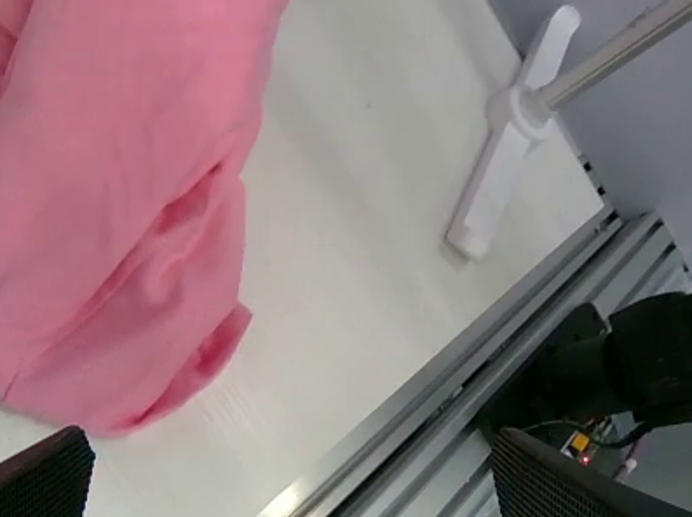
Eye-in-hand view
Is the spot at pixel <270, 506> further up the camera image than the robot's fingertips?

no

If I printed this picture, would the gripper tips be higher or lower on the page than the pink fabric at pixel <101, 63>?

lower

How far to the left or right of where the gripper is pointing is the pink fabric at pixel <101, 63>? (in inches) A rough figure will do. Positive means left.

4

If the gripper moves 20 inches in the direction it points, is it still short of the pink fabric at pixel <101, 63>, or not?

no

